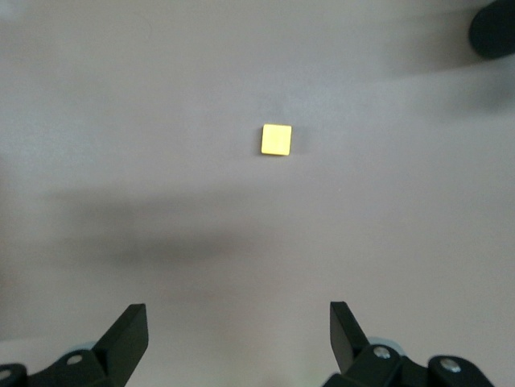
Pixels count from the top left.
[request] How wide does the hand have to open to take the small bright-yellow cube-like block? I need it in centimetres. Round it.
[reply] 5 centimetres
[request] Checking: how far is the small bright-yellow cube-like block from my camera right now?
a) 56 centimetres
b) 33 centimetres
[reply] a
